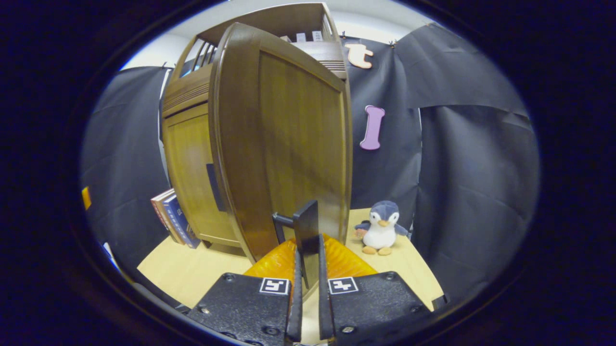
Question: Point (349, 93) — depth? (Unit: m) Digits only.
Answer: 0.291

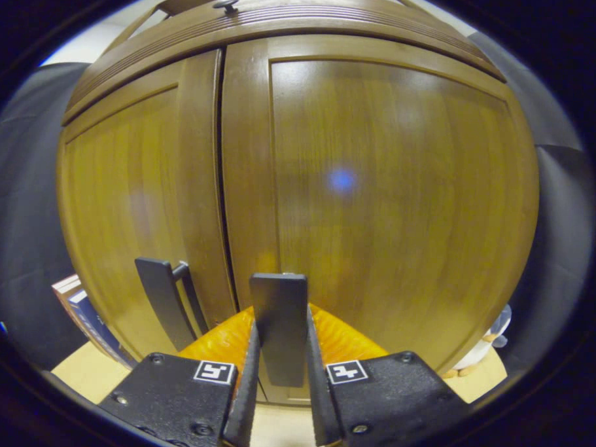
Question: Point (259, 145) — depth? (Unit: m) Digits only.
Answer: 0.116

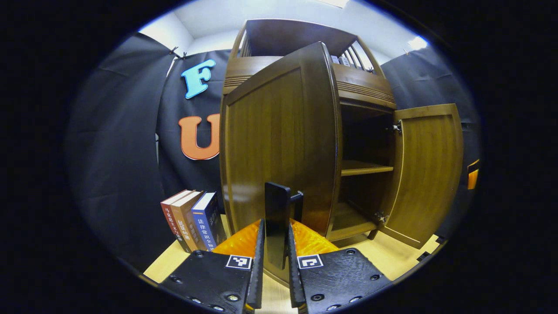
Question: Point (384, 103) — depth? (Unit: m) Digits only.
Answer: 0.312

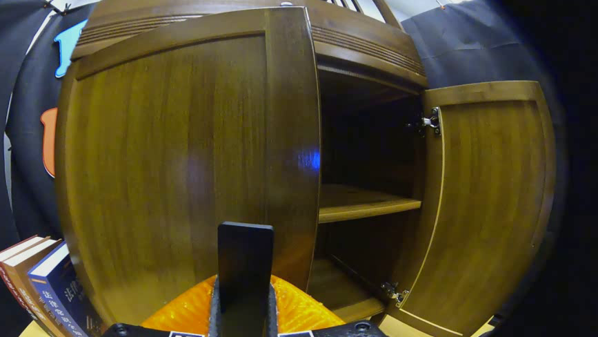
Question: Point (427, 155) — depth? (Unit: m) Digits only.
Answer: 0.339

